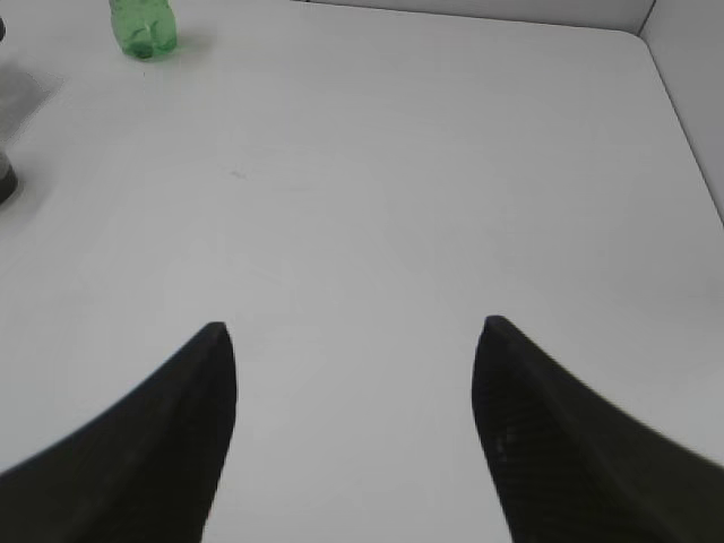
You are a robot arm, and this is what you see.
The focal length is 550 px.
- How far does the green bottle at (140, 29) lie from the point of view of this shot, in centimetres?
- ~54.3 cm.
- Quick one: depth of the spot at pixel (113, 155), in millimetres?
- ~478 mm.
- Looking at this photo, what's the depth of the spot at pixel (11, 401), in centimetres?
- ~34.2 cm.
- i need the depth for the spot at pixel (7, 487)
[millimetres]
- ~65 mm.
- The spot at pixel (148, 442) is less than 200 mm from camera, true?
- Yes.
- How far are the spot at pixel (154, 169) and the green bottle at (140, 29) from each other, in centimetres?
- ~16.7 cm.
